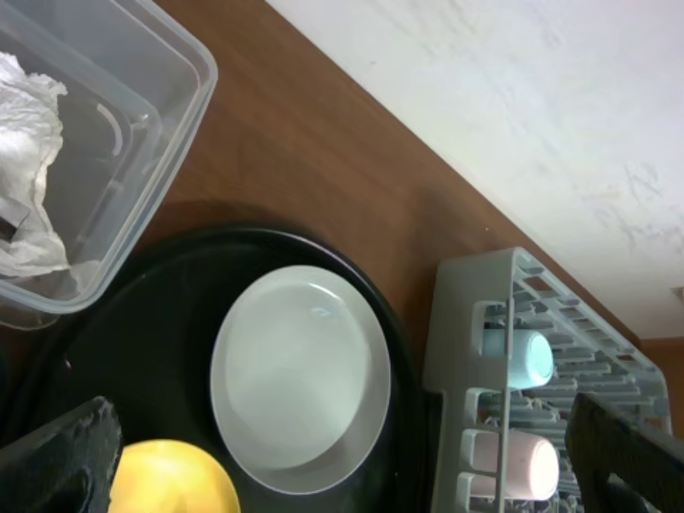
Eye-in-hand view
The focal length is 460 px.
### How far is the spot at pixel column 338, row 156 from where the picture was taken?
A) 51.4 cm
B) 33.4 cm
A

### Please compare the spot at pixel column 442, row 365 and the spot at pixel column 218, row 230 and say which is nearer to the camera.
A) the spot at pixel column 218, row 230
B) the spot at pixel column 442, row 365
A

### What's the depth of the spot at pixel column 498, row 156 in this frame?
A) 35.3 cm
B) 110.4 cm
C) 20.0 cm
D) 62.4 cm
D

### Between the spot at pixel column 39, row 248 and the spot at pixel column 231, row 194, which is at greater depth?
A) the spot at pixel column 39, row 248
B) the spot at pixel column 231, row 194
B

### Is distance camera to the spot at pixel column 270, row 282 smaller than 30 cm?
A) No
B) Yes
A

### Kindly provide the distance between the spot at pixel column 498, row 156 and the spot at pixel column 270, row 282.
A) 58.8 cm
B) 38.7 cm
B

